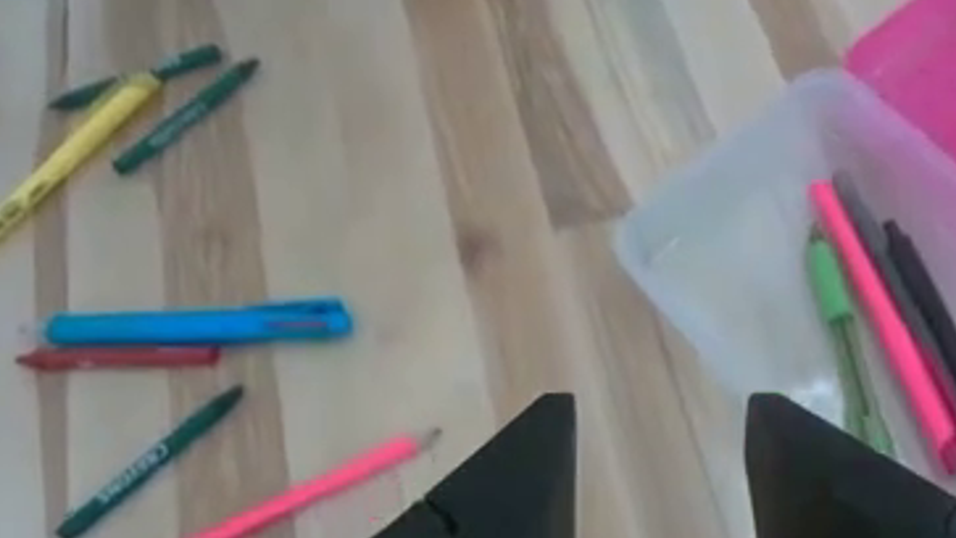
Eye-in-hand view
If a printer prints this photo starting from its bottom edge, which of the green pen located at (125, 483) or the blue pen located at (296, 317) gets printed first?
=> The green pen.
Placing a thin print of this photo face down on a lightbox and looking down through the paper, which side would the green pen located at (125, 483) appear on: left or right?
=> Right.
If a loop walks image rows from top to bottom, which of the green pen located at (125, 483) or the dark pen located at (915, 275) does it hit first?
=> The dark pen.
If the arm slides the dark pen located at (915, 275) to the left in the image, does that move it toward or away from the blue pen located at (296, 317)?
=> Toward.
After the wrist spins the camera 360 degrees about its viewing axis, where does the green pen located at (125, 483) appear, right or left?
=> Left.
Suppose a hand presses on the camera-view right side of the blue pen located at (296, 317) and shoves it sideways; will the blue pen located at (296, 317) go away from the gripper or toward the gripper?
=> Away from the gripper.
